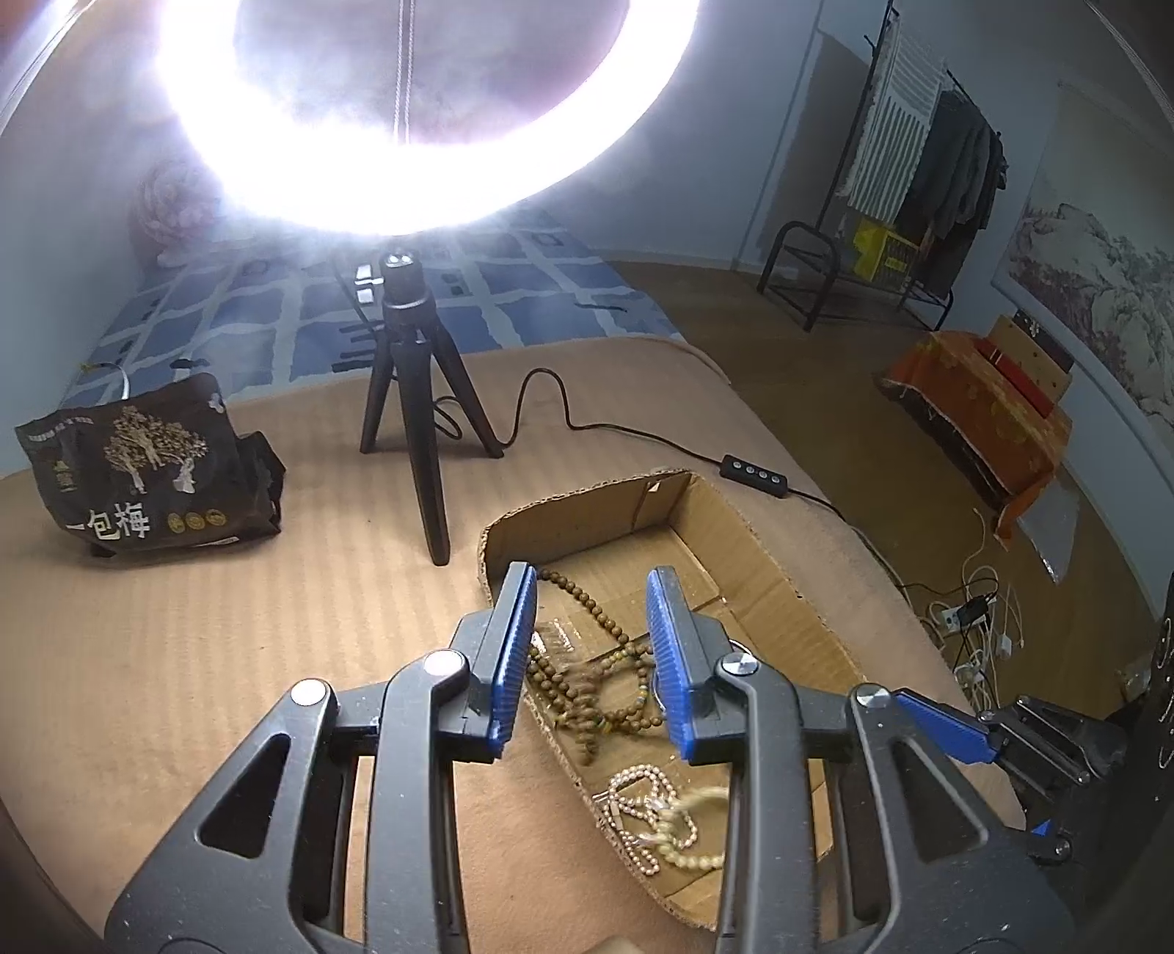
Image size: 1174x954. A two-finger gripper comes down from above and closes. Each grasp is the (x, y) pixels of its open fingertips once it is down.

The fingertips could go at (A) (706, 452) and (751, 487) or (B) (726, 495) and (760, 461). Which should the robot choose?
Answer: B

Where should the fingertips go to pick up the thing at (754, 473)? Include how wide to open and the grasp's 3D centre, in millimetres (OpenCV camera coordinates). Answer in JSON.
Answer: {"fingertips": [[711, 469], [791, 492]], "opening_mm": 88, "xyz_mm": [160, 18, 419]}

